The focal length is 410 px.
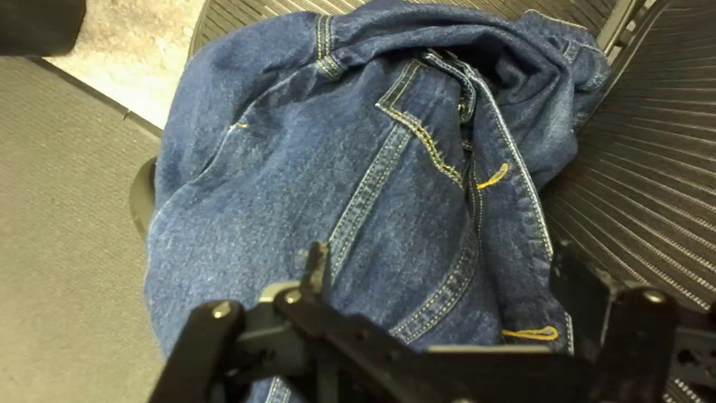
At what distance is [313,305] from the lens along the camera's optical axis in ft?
0.37

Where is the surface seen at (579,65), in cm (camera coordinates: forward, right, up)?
(38.6, 20.7, 12.9)

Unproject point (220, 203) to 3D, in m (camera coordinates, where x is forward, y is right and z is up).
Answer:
(0.237, -0.080, -0.001)

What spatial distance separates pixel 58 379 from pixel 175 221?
56.83 inches

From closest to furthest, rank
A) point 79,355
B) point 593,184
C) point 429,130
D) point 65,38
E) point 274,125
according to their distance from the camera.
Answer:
1. point 429,130
2. point 274,125
3. point 593,184
4. point 65,38
5. point 79,355

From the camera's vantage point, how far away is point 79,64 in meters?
1.06

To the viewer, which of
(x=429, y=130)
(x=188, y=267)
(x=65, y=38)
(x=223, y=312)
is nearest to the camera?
(x=223, y=312)

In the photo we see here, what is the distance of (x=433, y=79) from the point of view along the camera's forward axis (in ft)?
0.97

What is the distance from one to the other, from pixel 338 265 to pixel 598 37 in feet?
1.35

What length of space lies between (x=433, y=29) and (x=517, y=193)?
0.463 ft

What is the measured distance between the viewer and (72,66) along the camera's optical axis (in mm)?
1062

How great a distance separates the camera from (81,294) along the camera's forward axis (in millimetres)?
1197

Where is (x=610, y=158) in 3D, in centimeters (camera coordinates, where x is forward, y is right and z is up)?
(36.4, 22.3, 3.9)

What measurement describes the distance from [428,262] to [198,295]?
0.385ft

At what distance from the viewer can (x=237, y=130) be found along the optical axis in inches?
11.17

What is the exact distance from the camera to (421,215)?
0.21 metres

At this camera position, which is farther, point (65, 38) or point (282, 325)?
point (65, 38)

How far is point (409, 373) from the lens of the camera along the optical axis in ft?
0.26

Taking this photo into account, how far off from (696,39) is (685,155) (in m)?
0.14

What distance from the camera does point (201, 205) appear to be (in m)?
0.24

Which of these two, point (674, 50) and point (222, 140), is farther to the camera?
point (674, 50)

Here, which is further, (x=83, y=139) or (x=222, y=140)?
(x=83, y=139)

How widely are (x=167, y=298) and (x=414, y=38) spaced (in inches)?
9.49
